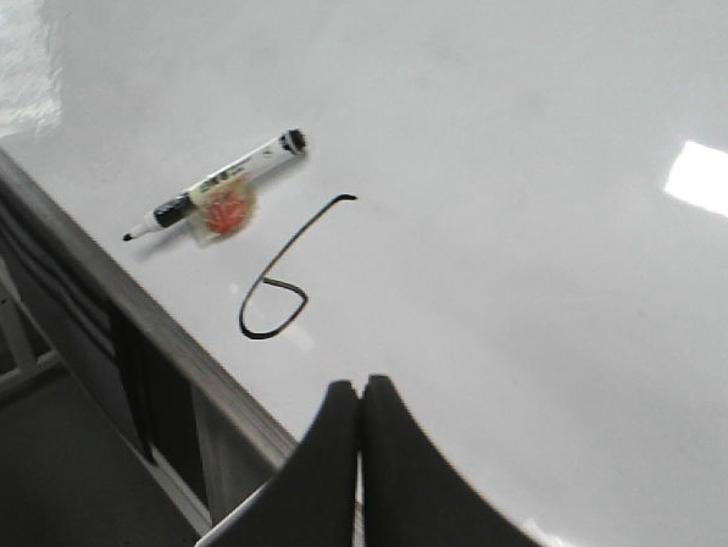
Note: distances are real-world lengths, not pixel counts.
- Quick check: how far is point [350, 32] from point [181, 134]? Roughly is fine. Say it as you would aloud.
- fourteen centimetres
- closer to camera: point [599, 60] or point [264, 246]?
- point [599, 60]
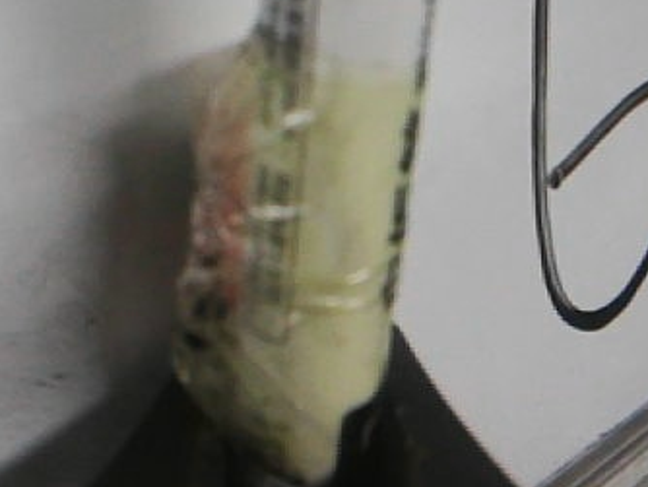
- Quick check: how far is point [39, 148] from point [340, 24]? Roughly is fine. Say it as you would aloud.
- four centimetres
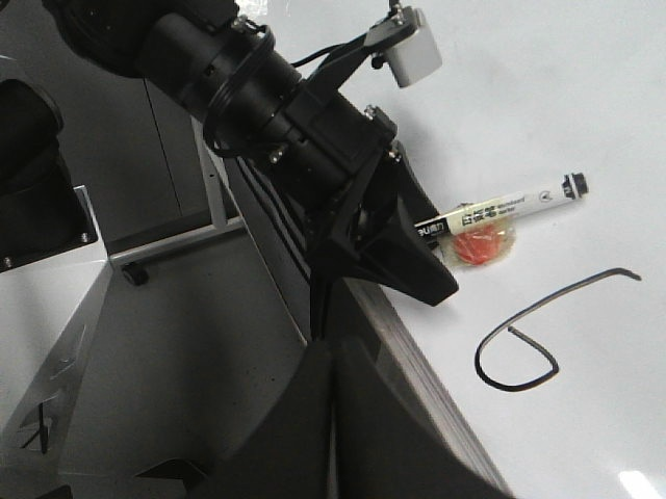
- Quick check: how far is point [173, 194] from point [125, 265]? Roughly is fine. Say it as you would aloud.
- twenty-four centimetres
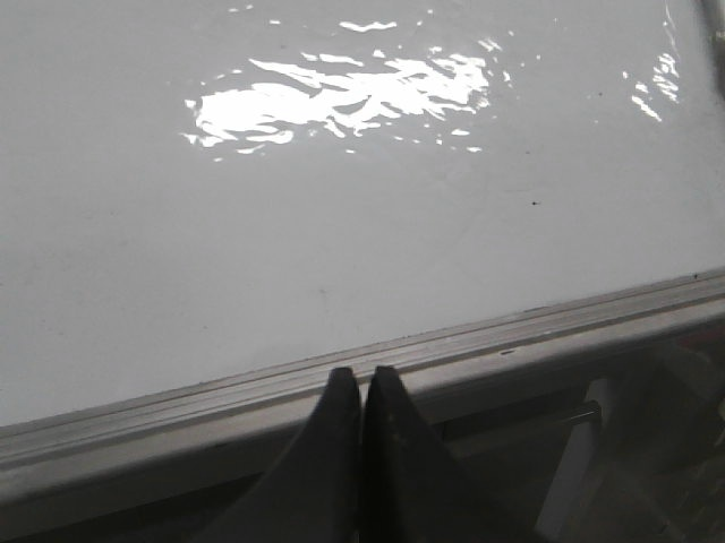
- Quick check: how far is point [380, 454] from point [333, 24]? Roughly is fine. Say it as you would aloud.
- sixteen centimetres
